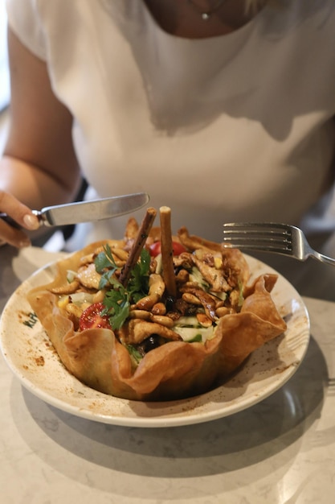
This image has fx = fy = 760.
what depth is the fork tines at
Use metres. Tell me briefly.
Looks like 0.639m.
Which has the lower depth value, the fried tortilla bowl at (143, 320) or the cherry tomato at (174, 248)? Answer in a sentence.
The nearer one is the fried tortilla bowl.
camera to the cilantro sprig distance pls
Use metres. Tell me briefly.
0.604m from the camera.
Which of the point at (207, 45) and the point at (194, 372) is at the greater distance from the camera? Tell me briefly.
The point at (207, 45).
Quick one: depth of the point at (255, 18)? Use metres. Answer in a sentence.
The camera is 0.765m from the point at (255, 18).
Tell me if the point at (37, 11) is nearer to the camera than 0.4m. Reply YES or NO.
NO
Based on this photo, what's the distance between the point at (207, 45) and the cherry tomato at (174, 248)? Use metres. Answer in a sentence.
I'd say 0.239m.
